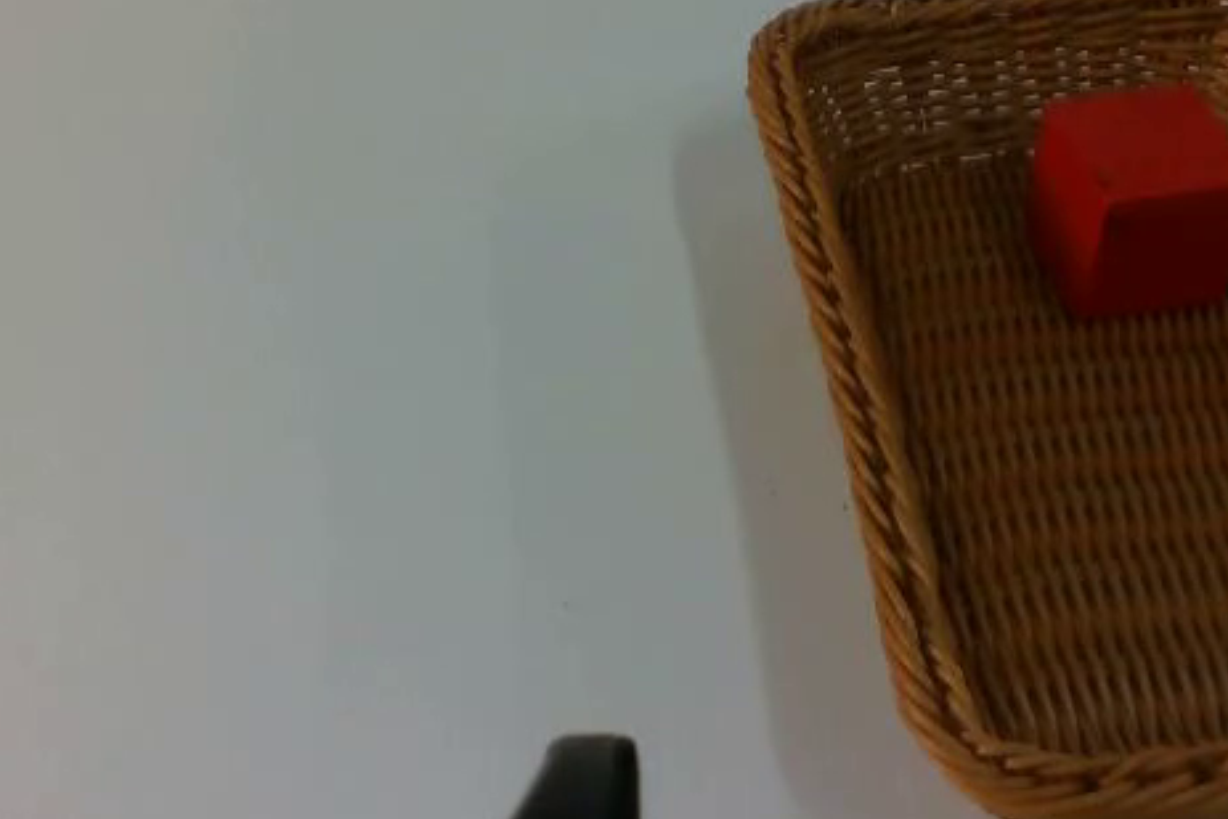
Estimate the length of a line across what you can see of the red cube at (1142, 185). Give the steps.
Actual span ≈ 6.7 cm
Edge pixels: (1135, 91), (1152, 308)
Span in the image = √((1152 − 1135)² + (308 − 91)²) = 218 px
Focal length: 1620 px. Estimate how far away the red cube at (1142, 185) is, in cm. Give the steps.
Depth = focal length × actual span ÷ span in the image = 1620 × 6.7 ÷ 218 = 49.8 cm
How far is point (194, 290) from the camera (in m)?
0.549
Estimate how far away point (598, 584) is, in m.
0.470
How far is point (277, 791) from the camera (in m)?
0.430
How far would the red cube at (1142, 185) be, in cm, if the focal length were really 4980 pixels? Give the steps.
Depth = focal length × actual span ÷ span in the image = 4980 × 6.7 ÷ 218 = 153.1 cm
